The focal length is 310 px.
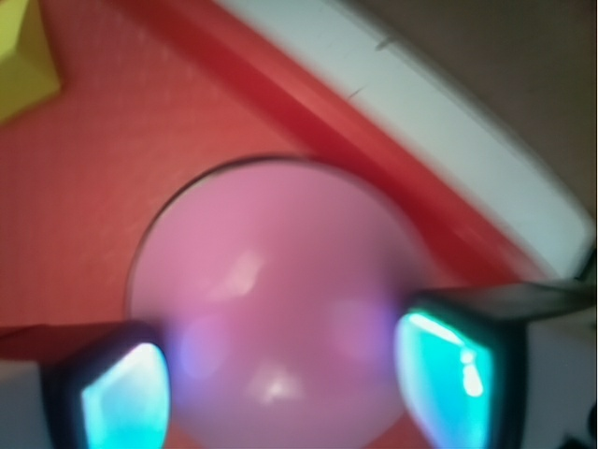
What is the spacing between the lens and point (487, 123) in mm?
119

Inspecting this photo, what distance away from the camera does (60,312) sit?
9.9cm

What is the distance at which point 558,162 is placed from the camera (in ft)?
0.375

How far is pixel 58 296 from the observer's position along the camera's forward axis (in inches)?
3.91

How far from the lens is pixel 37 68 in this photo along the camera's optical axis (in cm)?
8.8

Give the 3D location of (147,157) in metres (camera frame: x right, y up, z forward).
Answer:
(-0.047, 0.025, 0.105)

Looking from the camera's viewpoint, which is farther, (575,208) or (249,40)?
(575,208)

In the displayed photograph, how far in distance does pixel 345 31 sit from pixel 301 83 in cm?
4.4

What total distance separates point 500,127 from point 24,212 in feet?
0.594

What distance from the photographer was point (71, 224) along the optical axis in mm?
101

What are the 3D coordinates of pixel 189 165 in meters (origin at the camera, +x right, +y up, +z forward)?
(-0.033, 0.022, 0.106)

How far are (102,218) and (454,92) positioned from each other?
0.140m

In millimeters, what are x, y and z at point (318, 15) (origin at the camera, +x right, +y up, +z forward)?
(13, 83, 116)

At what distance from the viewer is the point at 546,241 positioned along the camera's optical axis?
0.118 metres

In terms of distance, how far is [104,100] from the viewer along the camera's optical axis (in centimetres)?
10.5

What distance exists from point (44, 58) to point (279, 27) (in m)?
0.083

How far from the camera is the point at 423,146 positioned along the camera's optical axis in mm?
116

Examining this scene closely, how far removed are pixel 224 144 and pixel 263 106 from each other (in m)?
0.019
